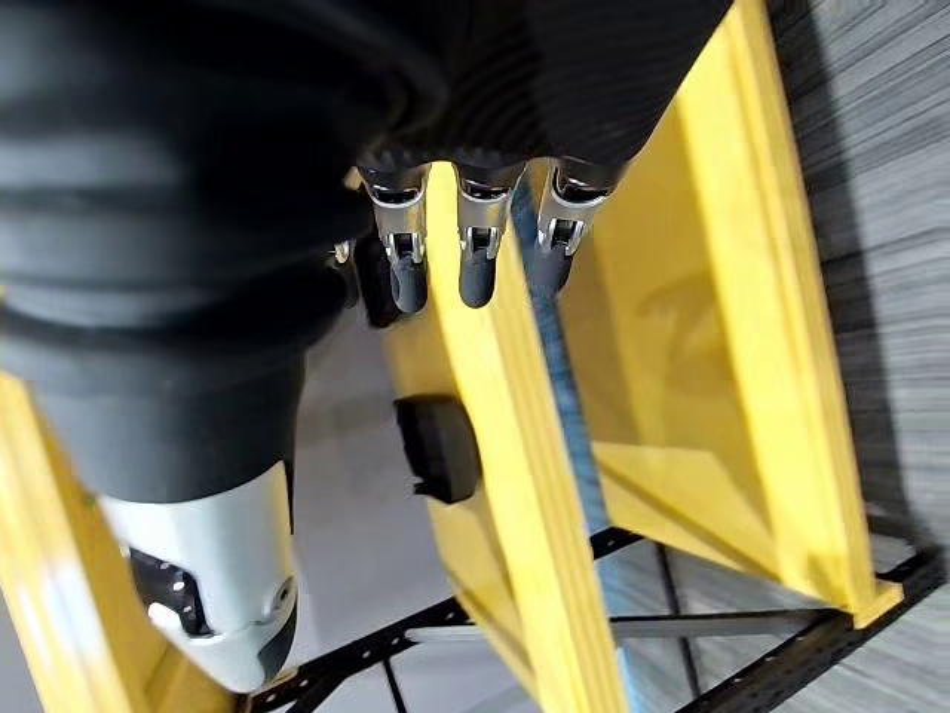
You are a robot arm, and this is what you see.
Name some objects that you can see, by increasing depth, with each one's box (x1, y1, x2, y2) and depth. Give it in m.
1. black plastic object: [0, 261, 344, 502], 0.058 m
2. black plastic object: [390, 255, 428, 315], 0.171 m
3. black plastic object: [459, 248, 497, 309], 0.176 m
4. black metal frame: [246, 527, 947, 713], 0.510 m
5. yellow shelf: [563, 0, 901, 625], 0.592 m

